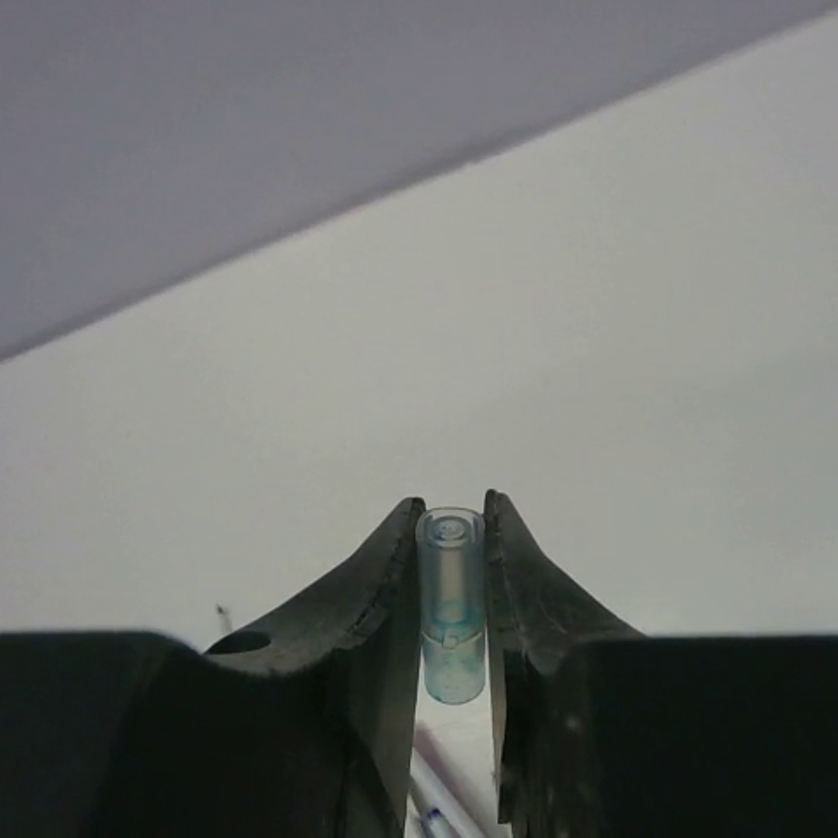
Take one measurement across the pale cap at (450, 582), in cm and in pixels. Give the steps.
Actual span ≈ 4.2 cm
Endpoints: (449, 508), (454, 704)
Apparent span = √((454 − 449)² + (704 − 508)²) = 196 px
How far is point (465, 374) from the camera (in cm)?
44.9
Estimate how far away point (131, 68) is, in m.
0.41
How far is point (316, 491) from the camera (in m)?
0.47
